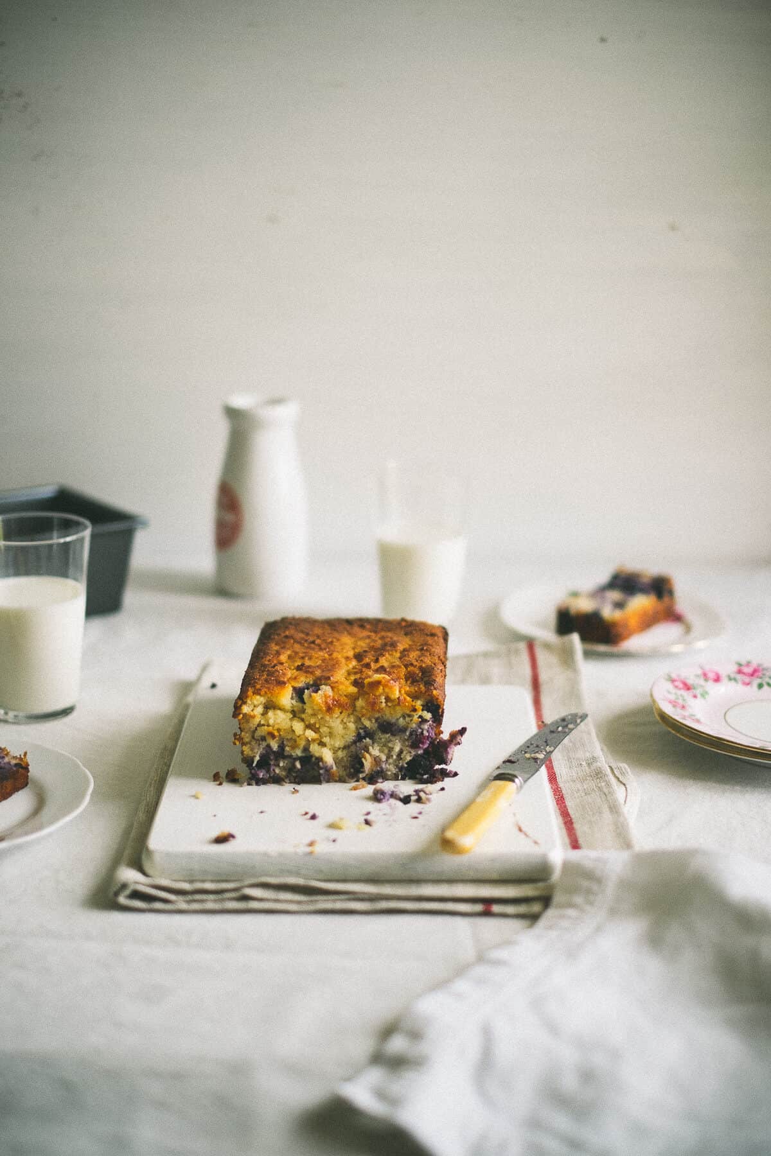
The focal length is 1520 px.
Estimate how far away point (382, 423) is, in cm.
122.5
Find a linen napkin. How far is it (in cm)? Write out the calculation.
Position in the image: (567, 774)
Endpoints: (118, 903), (627, 769)
Size in pixels = √((627 − 118)² + (903 − 769)²) = 526 px
Actual size ≈ 26.8 cm
Distance from the camera = focal length × actual size ÷ size in pixels = 1520 × 26.8 ÷ 526 = 77.4 cm
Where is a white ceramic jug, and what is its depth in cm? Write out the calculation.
Position in the image: (263, 503)
Endpoints: (260, 399), (263, 600)
Size in pixels = √((263 − 260)² + (600 − 399)²) = 201 px
Actual size ≈ 14.9 cm
Distance from the camera = focal length × actual size ÷ size in pixels = 1520 × 14.9 ÷ 201 = 112.7 cm
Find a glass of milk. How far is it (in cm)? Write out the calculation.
Position in the image: (419, 541)
Endpoints: (417, 465), (423, 621)
Size in pixels = √((423 − 417)² + (621 − 465)²) = 156 px
Actual size ≈ 11.2 cm
Distance from the camera = focal length × actual size ÷ size in pixels = 1520 × 11.2 ÷ 156 = 109.1 cm
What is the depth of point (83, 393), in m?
1.213
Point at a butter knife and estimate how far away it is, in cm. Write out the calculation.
Position in the image: (506, 784)
Endpoints: (445, 849), (574, 712)
Size in pixels = √((574 − 445)² + (849 − 712)²) = 188 px
Actual size ≈ 9.6 cm
Distance from the camera = focal length × actual size ÷ size in pixels = 1520 × 9.6 ÷ 188 = 77.6 cm
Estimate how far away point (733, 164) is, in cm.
114.8
